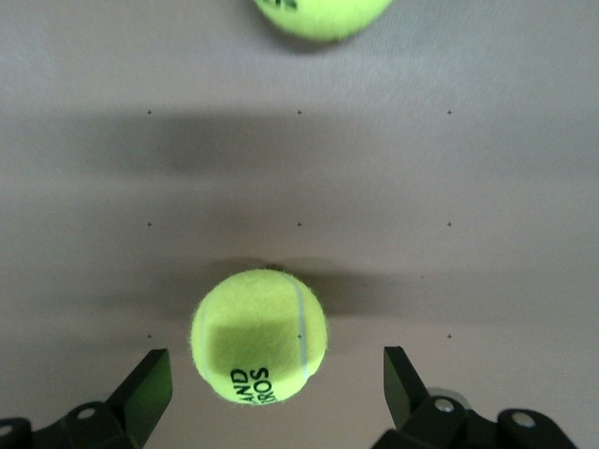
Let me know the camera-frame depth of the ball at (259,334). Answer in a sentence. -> Seen from the camera, the ball at (259,334) lies at a depth of 155 millimeters.
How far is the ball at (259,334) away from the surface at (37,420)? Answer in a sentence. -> The ball at (259,334) and the surface at (37,420) sit about 199 millimeters from each other.
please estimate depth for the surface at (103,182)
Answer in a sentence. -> Measured from the camera, the surface at (103,182) is 189 millimeters away.
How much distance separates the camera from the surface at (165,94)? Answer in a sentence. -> Measured from the camera, the surface at (165,94) is 175 millimeters away.
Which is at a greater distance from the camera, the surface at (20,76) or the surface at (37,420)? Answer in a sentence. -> Comparing how far the surface at (20,76) and the surface at (37,420) are from the camera, the farther is the surface at (37,420).
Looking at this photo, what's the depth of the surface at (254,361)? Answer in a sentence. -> From the look of it, the surface at (254,361) is 153 millimeters from the camera.
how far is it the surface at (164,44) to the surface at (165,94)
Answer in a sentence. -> Between the surface at (164,44) and the surface at (165,94), the distance is 22 millimeters.
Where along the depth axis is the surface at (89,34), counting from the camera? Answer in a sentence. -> Seen from the camera, the surface at (89,34) lies at a depth of 166 millimeters.
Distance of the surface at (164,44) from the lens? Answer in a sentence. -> From where the picture was taken, the surface at (164,44) is about 168 millimeters away.
